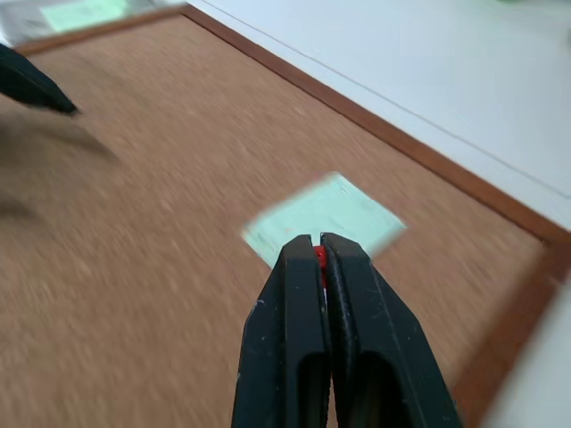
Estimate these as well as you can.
<question>Distance of the red pushpin at (318, 257) from the lens?</question>
<answer>84mm.</answer>
<question>Which is at a greater distance from the camera, pixel (103, 40) or pixel (558, 374)?</question>
<answer>Pixel (103, 40).</answer>
<question>How far away from the viewer does pixel (214, 300) sit?</question>
<answer>155mm.</answer>
<question>Pixel (521, 368) vs pixel (505, 220): is the first one nearer the camera? Yes or no?</question>
<answer>Yes.</answer>
<question>How far away does pixel (487, 390) sit from the point where this was shot?</question>
<answer>137mm.</answer>
<question>How far into the scene is pixel (431, 115), counting from the camera?</question>
<answer>253mm.</answer>
